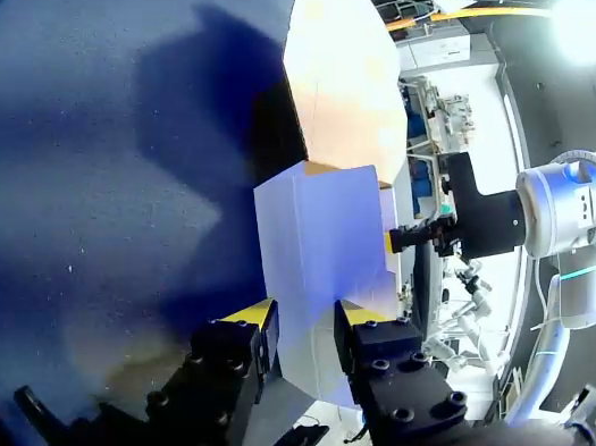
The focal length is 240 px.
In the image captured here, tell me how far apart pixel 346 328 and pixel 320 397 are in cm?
6.7

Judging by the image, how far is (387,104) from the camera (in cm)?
20.7

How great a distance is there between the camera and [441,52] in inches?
109.95

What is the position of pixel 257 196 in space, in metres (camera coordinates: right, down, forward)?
(-0.025, -0.016, 0.142)

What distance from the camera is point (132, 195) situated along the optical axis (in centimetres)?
8.4

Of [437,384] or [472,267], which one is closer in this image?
[437,384]

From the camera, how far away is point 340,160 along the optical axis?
151mm

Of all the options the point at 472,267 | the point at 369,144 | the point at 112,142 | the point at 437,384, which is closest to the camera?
the point at 437,384

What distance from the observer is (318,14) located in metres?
0.093

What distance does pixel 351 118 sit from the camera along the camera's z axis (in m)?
0.150

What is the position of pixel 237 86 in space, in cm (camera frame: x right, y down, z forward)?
(-4.0, -8.8, 13.4)

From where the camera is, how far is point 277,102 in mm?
166

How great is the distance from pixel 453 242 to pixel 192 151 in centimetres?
23.6

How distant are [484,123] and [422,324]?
4542mm

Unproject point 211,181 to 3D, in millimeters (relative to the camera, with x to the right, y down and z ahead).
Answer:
(-46, -22, 120)

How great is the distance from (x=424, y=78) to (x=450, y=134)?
1.231m

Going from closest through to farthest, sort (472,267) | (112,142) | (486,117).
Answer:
(112,142), (472,267), (486,117)

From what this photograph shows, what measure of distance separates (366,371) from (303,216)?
0.252 ft

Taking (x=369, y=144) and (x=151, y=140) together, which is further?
(x=369, y=144)

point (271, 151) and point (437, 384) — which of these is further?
point (271, 151)

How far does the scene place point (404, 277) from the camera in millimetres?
518

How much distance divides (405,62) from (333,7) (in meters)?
4.606

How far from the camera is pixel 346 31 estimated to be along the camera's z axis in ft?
0.390
